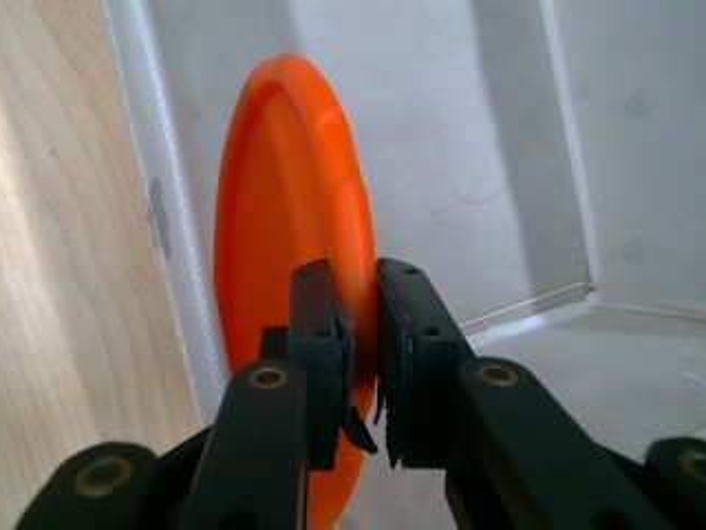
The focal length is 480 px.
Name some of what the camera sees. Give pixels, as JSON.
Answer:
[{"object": "plate", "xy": [290, 210]}]

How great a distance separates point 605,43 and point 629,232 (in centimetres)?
12.1

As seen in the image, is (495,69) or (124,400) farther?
(495,69)

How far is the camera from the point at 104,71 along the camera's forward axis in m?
0.262

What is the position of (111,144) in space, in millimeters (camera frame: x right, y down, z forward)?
(-139, -69, 264)

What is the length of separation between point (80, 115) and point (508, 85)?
272mm

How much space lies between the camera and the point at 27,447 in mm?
258

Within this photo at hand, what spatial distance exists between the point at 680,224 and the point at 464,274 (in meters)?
0.125

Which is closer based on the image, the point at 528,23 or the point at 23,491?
the point at 23,491

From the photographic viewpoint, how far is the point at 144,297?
0.273 meters

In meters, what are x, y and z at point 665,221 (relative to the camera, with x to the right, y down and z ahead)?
(0.187, -0.026, 0.302)

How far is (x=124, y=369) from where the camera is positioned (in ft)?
0.891

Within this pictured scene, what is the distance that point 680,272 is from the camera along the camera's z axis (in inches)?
11.78

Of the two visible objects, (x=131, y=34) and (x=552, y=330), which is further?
(x=552, y=330)

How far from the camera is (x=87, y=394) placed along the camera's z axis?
266 mm

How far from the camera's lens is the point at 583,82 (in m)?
0.333

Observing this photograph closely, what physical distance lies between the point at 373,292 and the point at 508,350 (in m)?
0.251

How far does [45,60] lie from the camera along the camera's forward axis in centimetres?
25.2
